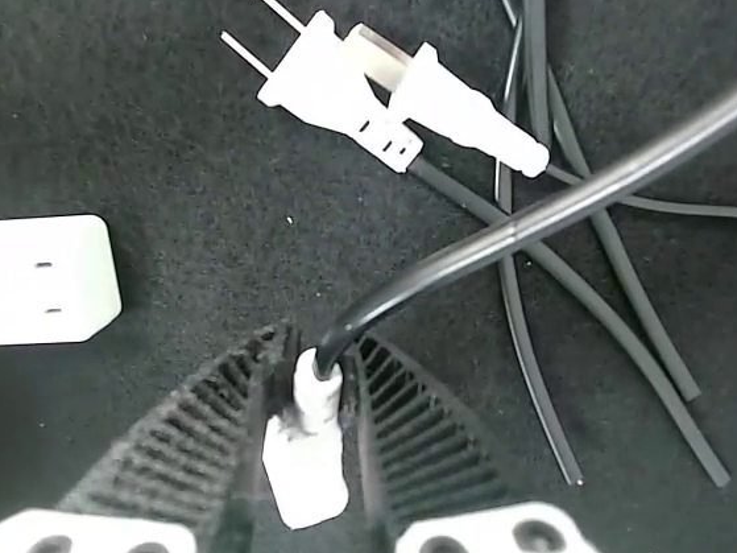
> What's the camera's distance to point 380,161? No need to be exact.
Maybe 15 cm.
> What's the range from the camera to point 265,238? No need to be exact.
Point 265,238 sits about 16 cm away.
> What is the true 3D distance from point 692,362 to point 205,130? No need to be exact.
Roughly 14 cm in a straight line.
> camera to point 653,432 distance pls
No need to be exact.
That's 17 cm.
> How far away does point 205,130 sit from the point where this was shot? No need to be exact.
Roughly 15 cm from the viewpoint.
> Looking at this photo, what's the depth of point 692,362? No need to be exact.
Around 16 cm.
